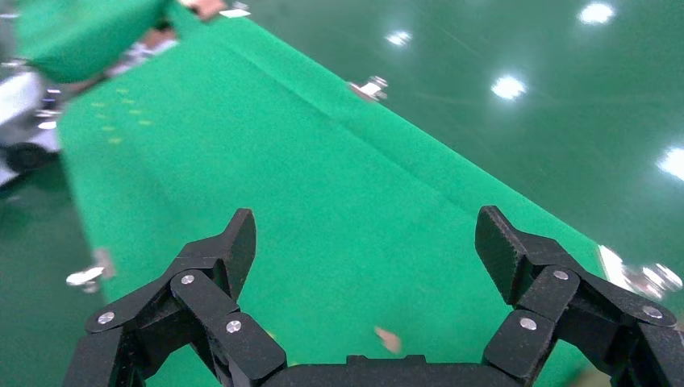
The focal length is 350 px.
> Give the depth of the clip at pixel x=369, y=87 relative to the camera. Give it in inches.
27.0in
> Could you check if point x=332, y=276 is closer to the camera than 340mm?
no
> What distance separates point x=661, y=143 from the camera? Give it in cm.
48.1cm
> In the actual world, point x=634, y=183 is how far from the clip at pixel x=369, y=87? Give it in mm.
447mm
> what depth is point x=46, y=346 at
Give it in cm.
58.0cm
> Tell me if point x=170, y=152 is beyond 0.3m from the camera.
yes
